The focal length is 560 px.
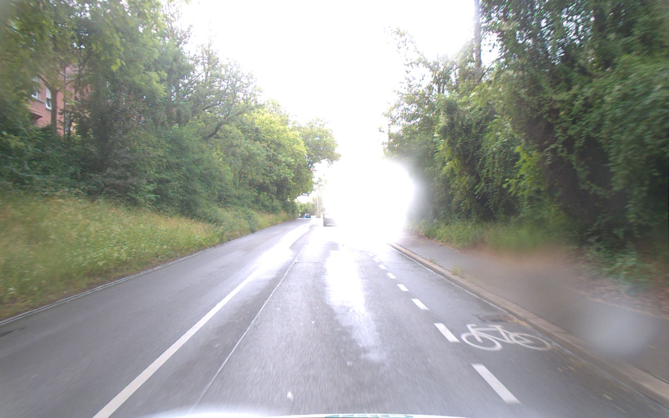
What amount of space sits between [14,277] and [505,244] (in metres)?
11.5

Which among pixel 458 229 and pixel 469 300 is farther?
pixel 458 229

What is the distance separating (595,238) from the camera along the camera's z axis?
39.5ft

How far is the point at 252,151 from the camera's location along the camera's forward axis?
4368 cm

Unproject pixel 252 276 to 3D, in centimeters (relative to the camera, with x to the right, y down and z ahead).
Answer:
(-199, 152, 1279)

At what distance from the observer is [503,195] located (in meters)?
19.1

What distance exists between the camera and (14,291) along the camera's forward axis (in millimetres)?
9502

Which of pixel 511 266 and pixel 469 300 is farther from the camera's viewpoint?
pixel 511 266

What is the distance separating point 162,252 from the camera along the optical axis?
1814 cm

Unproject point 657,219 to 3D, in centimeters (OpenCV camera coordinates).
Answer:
(528, 23, 936)

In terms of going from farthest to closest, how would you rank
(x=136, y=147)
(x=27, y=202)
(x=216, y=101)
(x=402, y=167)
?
1. (x=216, y=101)
2. (x=402, y=167)
3. (x=136, y=147)
4. (x=27, y=202)

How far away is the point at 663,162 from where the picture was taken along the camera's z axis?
917cm

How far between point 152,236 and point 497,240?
11273 millimetres

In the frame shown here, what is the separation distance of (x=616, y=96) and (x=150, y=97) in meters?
20.8

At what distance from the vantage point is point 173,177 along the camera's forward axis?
25.2 metres

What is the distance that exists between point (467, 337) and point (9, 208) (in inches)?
490

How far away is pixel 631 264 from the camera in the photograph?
30.1ft

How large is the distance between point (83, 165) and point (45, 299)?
1209 cm

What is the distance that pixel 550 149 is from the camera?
10.7 m

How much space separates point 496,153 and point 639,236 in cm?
621

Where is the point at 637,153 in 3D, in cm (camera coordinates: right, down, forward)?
(474, -79, 895)

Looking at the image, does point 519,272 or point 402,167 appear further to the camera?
point 402,167

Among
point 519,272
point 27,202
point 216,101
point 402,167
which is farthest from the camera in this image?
point 216,101
